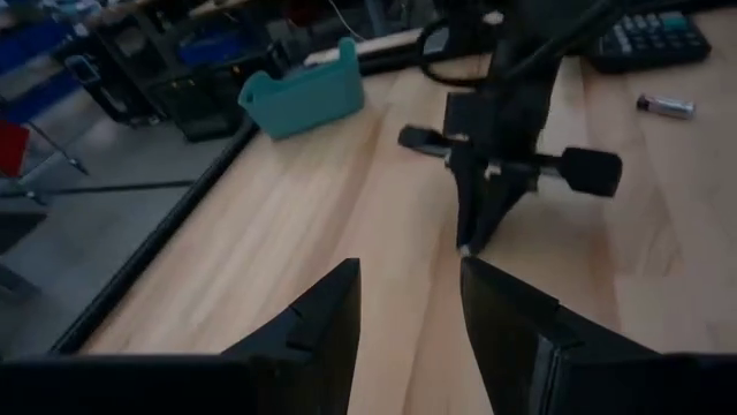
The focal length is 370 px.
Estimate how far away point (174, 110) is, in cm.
285.2
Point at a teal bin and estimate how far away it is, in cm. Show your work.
Pixel: (290, 104)
Opposite edges: (249, 115), (358, 71)
Size in the image = sqrt((358 - 249)^2 + (115 - 71)^2) = 118 px
Real size ≈ 18.6 cm
Depth = focal length * real size / size in the image = 370 * 18.6 / 118 = 58.3 cm
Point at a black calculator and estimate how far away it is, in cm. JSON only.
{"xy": [651, 40], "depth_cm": 44.3}
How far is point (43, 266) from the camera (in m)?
2.340
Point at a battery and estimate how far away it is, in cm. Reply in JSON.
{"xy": [669, 107], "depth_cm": 37.3}
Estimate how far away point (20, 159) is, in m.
2.926
